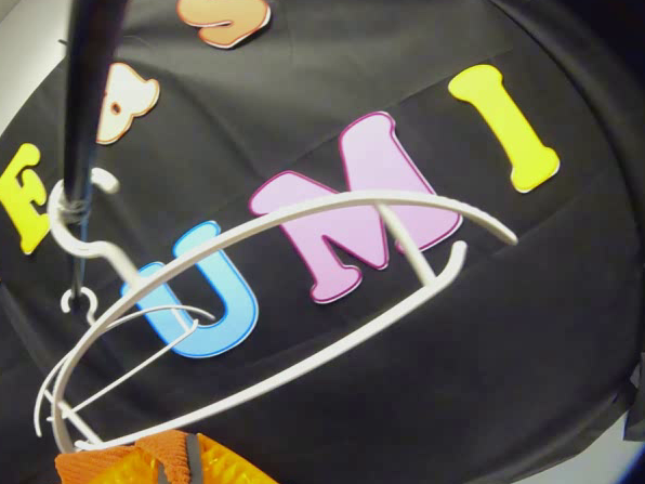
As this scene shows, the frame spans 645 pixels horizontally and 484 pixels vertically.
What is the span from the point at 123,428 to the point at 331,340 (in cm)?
71.3

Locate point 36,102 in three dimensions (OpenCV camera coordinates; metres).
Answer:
(-0.780, -0.529, 0.704)

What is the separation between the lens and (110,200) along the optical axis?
2.367 ft

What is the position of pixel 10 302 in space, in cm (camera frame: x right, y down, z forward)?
(-95.4, 20.1, 74.1)

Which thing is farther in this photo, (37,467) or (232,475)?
(37,467)

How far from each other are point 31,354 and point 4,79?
162.8 centimetres

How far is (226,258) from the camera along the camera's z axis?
0.712 m

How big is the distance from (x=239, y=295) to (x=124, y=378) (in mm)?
475

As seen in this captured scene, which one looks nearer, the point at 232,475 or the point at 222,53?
the point at 232,475

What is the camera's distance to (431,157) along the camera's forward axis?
2.174 ft

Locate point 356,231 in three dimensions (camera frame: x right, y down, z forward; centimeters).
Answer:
(6.8, -2.4, 68.3)

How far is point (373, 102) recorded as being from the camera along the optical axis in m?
0.662

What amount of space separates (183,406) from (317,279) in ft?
1.719

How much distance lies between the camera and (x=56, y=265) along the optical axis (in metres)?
0.753

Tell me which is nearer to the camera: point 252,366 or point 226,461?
point 226,461

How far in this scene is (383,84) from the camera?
65.6cm

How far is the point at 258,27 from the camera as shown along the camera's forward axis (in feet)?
2.179

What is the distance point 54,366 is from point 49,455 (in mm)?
428

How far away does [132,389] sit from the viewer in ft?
2.514

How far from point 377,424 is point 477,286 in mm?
440

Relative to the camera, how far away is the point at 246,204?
0.706 meters
